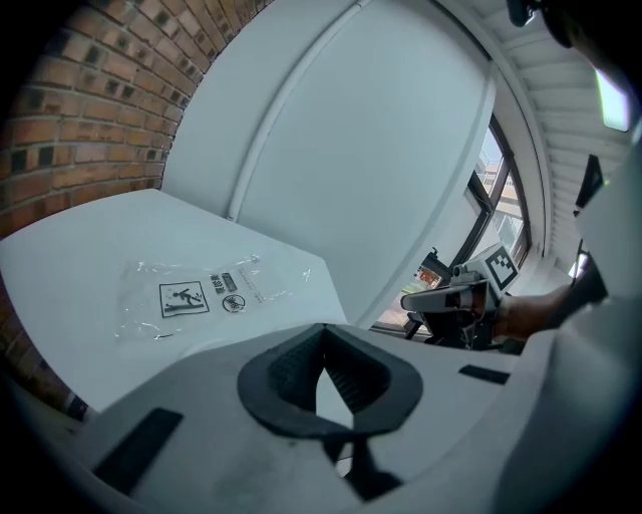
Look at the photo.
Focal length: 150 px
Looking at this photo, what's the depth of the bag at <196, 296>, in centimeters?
About 21.1 cm from the camera.
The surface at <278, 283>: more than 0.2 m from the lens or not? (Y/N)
Y
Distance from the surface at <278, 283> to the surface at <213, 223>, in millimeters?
Around 330 mm.
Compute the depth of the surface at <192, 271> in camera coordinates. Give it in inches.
9.7 in.
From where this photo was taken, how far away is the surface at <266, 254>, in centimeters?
45.5 cm from the camera.
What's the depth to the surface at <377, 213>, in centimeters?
Its depth is about 67.9 cm.
